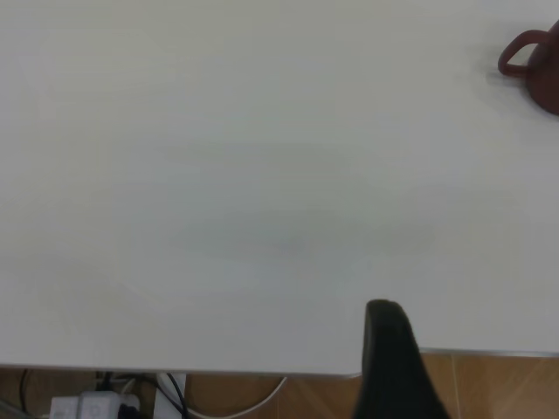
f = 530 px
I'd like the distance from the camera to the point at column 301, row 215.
Roughly 52.0 cm.

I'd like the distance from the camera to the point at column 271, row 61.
Roughly 59.6 cm.

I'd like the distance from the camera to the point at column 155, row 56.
Roughly 59.1 cm.

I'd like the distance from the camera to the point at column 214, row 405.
Roughly 157.5 cm.

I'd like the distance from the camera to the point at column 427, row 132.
Roughly 56.7 cm.

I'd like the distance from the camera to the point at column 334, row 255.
Roughly 50.4 cm.

